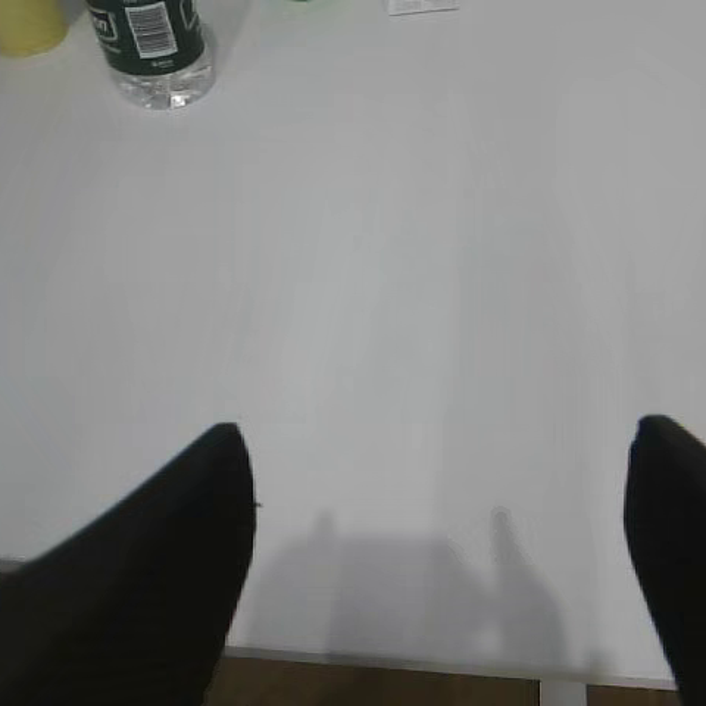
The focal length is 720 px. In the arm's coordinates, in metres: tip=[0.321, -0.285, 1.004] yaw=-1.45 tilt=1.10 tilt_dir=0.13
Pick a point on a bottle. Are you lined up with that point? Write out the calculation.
Bottle: at (159, 58)
Going straight down, the gripper lands at: (449, 698)
Gap right in the picture ≈ -0.152 m
Gap up in the picture ≈ 0.311 m
Picture right, in the arm's axes = (cos(yaw), sin(yaw)) = (cos(-1.45), sin(-1.45)) = (0.121, -0.993)
Picture up, in the arm's axes = (-sin(yaw), cos(yaw)) = (0.993, 0.121)
Move = gap right * picture right + gap up * picture up = -0.152 * (0.121, -0.993) + 0.311 * (0.993, 0.121) = (0.290, 0.189) m
Goal = tip + move = (0.321, -0.285) + (0.290, 0.189) = (0.611, -0.096) m
Distance to move = sqrt(0.290^2 + 0.189^2) = 0.346 m
Lined up (within 0.02 m)? 0.346 >= 0.02, so no
